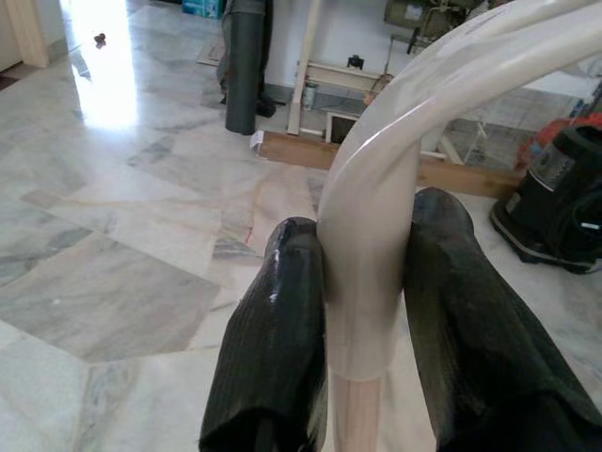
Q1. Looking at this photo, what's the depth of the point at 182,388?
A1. ~0.771m

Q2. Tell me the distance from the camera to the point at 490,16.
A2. ~0.067m

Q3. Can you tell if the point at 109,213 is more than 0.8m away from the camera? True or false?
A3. true

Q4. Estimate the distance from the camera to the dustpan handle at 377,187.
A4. ~0.073m

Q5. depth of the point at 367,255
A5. ~0.081m

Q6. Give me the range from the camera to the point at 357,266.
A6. ~0.083m

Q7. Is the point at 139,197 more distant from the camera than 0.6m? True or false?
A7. true

